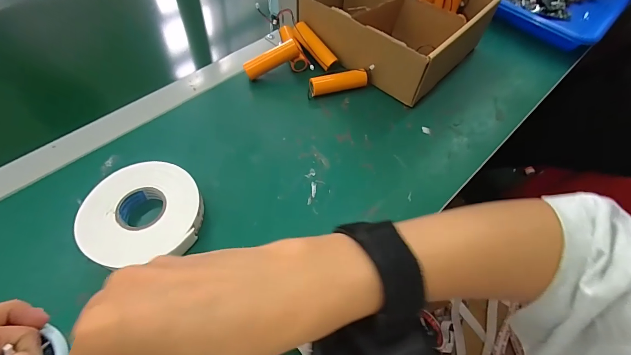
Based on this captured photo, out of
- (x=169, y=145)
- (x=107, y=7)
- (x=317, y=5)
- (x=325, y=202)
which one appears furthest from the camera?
(x=107, y=7)

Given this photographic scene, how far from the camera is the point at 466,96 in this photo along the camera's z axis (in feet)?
1.363

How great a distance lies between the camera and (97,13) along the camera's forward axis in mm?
1121

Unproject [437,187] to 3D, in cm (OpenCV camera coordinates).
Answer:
(12.9, 1.1, 33.2)

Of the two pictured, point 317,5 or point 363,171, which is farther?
point 317,5

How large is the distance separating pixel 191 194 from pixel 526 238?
263 mm

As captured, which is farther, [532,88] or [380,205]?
[532,88]

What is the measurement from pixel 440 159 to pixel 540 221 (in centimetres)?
16.8

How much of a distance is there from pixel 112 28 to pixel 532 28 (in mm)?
1363

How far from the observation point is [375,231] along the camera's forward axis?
15.7 centimetres

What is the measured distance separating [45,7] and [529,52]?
1239mm

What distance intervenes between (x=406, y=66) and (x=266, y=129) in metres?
0.176

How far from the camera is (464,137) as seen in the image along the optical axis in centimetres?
37.1

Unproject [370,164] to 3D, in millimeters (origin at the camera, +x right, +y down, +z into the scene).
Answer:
(60, -14, 344)

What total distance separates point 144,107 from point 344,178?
0.257m

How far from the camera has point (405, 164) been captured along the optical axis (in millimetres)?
347

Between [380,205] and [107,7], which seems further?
[107,7]

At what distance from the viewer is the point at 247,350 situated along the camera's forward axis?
0.416 feet

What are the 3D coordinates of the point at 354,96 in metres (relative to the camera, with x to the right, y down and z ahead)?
(0.050, -0.104, 0.401)

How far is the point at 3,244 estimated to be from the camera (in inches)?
12.25

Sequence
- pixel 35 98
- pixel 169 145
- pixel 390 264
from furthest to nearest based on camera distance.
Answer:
pixel 35 98 → pixel 169 145 → pixel 390 264

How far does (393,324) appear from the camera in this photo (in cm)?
15.1

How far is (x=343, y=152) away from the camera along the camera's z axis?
13.76 inches
